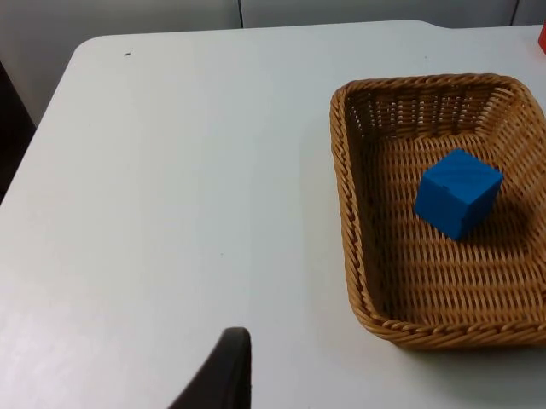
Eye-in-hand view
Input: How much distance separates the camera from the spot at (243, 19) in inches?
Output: 32.5 inches
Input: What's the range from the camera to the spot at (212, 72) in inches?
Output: 27.8 inches
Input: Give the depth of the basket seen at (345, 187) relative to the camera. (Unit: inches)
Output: 18.0 inches
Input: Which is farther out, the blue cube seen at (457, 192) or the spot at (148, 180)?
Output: the spot at (148, 180)
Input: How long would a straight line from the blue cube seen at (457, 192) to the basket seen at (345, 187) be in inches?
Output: 3.7 inches
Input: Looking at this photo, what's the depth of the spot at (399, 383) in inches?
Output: 15.9 inches
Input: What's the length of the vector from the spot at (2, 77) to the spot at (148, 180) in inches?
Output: 29.8 inches
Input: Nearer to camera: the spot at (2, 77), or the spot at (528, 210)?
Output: the spot at (528, 210)
